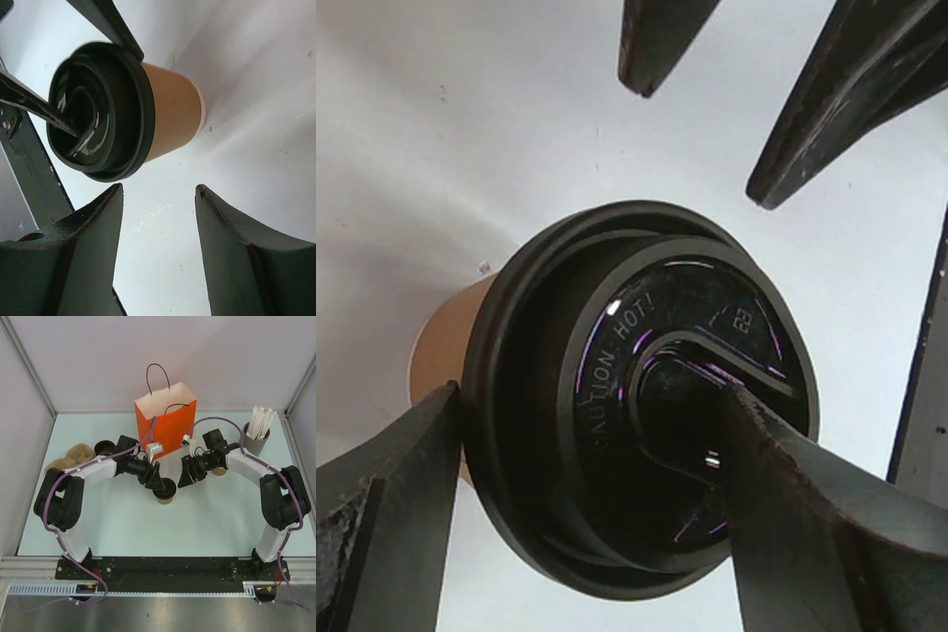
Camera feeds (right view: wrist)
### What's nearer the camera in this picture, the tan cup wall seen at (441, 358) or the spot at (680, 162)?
the tan cup wall seen at (441, 358)

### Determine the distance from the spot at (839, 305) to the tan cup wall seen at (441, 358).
0.221 meters

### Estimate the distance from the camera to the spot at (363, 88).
0.203 meters

